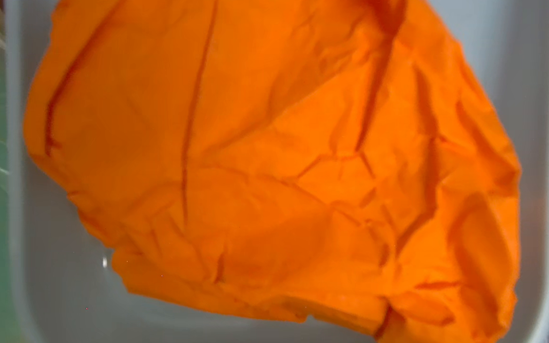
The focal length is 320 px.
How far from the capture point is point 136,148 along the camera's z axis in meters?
0.080

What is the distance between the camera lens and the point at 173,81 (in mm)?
81

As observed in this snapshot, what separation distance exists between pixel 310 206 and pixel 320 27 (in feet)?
0.136

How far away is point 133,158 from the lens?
8.0cm

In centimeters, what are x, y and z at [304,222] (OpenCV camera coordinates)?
(0.7, 1.2, 7.6)

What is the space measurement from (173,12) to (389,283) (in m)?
0.082

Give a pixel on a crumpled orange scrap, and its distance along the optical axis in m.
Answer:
[272, 154], 0.077 m

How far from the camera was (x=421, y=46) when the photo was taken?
0.077m

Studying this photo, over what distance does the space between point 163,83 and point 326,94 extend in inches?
1.57

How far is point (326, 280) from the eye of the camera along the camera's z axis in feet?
0.247

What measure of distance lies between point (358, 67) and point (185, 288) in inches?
2.68

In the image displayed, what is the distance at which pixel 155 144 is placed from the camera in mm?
80

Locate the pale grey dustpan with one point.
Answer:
(134, 337)

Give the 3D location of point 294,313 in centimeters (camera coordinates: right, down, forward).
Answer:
(0.5, 3.5, 8.0)

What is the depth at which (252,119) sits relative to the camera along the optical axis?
0.079m

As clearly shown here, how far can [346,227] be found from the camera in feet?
0.249
